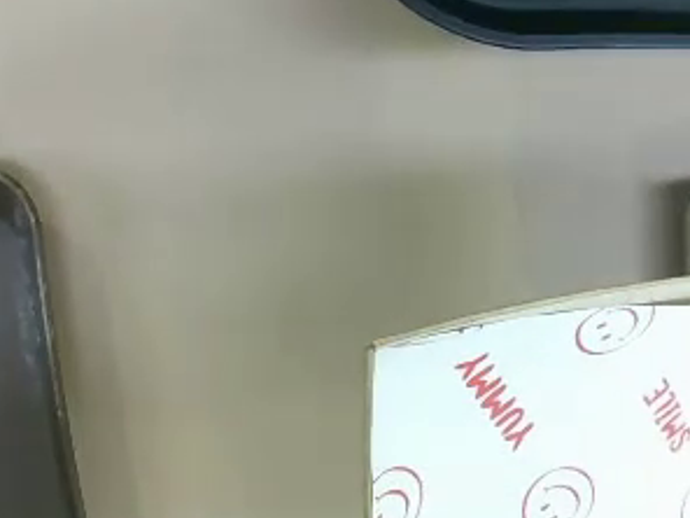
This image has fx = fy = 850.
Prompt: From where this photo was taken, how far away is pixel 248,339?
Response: About 372 millimeters from the camera.

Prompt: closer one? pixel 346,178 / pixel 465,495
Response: Pretty sure it's pixel 465,495.

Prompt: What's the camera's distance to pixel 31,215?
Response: It's 343 millimeters away.

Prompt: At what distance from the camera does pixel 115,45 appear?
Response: About 361 millimeters.

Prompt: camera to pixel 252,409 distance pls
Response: Roughly 374 millimeters from the viewpoint.

